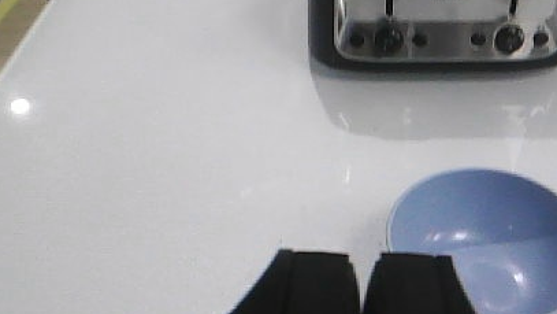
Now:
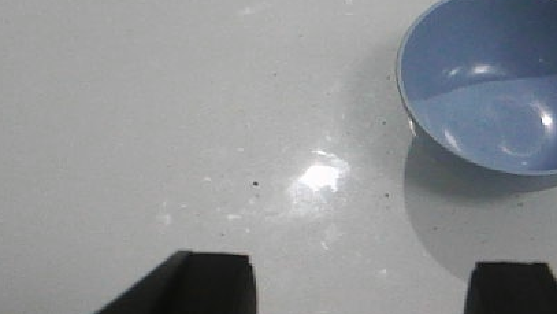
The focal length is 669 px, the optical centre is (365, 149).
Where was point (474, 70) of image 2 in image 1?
[454, 236]
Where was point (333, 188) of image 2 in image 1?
out of view
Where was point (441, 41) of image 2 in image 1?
[425, 212]
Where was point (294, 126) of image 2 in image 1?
hidden
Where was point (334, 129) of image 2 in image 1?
hidden
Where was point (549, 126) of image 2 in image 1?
[522, 284]
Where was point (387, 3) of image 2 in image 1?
[380, 181]
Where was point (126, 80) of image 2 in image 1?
[151, 247]
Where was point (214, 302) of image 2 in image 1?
on the gripper
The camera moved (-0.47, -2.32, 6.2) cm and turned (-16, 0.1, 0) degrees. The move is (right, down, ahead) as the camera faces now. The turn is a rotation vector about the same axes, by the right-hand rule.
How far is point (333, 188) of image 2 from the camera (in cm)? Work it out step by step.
In image 1: out of view, so can't triangulate
Depth ≈ 39.4 cm
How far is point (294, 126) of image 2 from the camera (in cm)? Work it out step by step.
In image 1: hidden, so can't triangulate
Depth ≈ 41.8 cm
